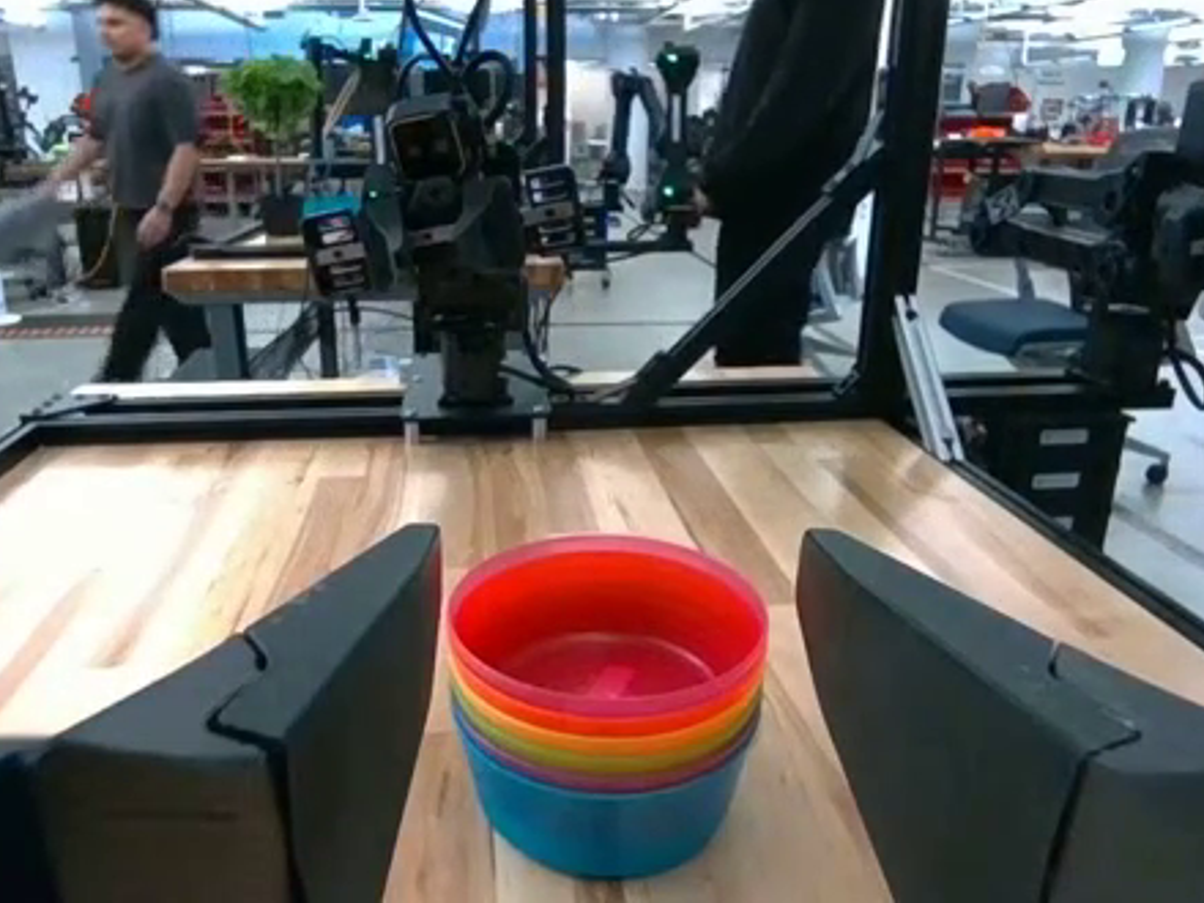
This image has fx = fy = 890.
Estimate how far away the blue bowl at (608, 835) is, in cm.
32.6
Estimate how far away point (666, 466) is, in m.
0.690
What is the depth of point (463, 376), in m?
0.759
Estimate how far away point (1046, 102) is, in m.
4.569
